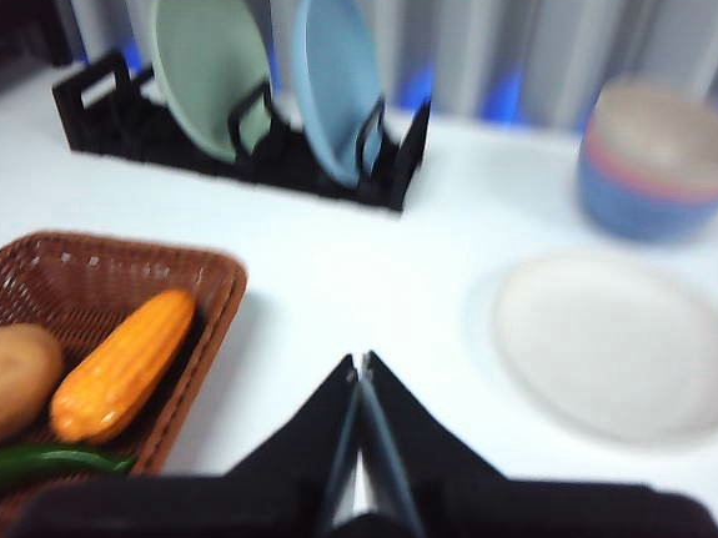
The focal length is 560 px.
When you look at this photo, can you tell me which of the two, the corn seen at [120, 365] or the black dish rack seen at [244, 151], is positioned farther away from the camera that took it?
the black dish rack

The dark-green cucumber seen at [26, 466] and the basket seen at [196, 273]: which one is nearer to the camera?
the dark-green cucumber

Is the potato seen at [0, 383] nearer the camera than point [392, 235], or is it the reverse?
the potato seen at [0, 383]

